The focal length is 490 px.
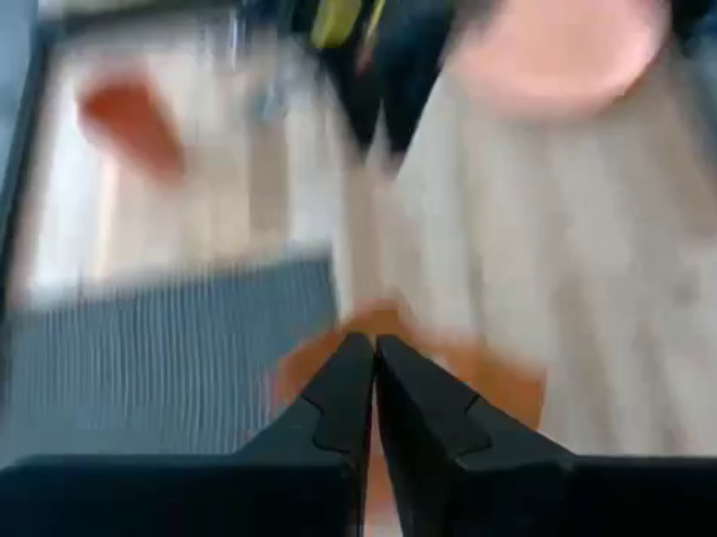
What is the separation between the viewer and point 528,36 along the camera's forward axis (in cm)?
60.5

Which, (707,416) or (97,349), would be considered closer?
(707,416)

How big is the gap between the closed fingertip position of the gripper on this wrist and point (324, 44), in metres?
0.259

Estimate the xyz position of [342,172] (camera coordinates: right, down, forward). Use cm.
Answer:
(-1.9, -11.1, 56.1)

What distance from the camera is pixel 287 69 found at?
0.643 m

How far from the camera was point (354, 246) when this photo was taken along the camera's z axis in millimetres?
519

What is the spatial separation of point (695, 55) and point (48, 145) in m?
0.820

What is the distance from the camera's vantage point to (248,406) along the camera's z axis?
45.4cm

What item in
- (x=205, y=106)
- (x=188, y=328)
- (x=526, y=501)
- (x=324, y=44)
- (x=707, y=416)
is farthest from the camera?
(x=205, y=106)

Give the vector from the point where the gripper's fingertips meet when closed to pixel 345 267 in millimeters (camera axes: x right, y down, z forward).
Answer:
(-18, -21, 400)

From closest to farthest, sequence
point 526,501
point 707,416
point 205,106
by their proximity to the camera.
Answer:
point 526,501, point 707,416, point 205,106

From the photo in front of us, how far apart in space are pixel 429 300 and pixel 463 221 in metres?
0.097

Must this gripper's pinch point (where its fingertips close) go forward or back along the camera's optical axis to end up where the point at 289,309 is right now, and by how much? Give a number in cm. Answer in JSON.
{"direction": "forward", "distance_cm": 38.5}

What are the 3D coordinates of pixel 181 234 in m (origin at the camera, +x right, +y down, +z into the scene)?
(-0.206, -0.039, 0.551)

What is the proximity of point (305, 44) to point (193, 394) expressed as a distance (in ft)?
1.101

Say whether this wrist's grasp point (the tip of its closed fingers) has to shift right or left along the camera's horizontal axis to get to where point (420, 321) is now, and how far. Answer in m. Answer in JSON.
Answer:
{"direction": "right", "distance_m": 0.056}

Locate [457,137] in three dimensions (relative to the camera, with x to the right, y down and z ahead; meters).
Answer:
(0.113, -0.150, 0.562)

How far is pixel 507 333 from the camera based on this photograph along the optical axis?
0.461m

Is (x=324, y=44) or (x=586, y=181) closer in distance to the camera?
(x=324, y=44)

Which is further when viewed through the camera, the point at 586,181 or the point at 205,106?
the point at 205,106

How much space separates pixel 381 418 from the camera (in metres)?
0.095

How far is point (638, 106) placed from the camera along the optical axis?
55.1cm

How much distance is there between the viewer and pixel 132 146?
523 mm

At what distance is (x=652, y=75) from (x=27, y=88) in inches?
32.92

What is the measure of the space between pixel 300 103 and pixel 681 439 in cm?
52.9

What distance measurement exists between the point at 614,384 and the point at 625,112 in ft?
1.005

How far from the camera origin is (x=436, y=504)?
0.066 m
